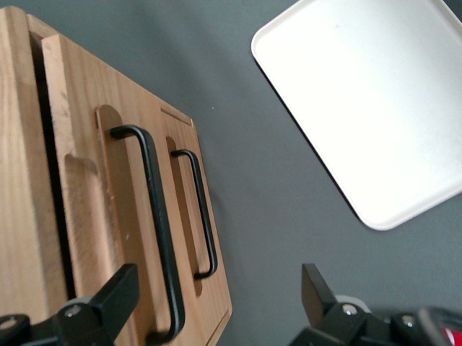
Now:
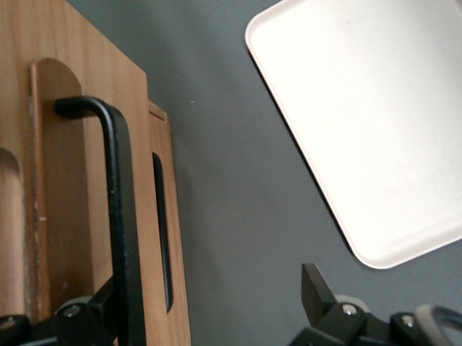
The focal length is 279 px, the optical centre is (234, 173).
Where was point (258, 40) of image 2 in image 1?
[262, 49]
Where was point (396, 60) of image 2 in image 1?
[381, 52]
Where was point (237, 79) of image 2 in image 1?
[248, 85]
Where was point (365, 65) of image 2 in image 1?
[355, 60]
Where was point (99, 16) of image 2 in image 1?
[129, 45]
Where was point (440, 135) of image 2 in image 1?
[425, 112]
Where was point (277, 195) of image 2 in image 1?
[291, 178]
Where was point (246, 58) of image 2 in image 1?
[254, 66]
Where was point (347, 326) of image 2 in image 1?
on the gripper
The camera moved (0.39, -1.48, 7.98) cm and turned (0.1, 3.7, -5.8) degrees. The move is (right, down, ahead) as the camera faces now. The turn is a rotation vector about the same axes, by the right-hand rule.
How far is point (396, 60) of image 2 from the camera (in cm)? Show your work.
Match in image 1: (381, 52)
Lens distortion: small
With the camera's turn undone = (381, 52) rotated by (-0.1, -3.7, 5.8) degrees = (370, 71)
Disparity in x = 370 - 396 = -26 px
Pixels from centre = 370 - 234 = 136 px
Depth = (focal length * move right - pixels from centre * move ahead) / disparity = (279 * 0.39 - 136 * 7.98) / (-26) = (108.81 - 1085.28) / (-26) = -976.47 / (-26) = 37.6 cm
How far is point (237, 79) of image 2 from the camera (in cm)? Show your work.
Match in image 1: (248, 85)
Lens distortion: small
With the camera's turn undone = (248, 85) rotated by (-0.1, -3.7, 5.8) degrees = (239, 87)
Disparity in y = 87 - 79 = 8 px, too small to triangulate
Estimated depth: about 40.5 cm
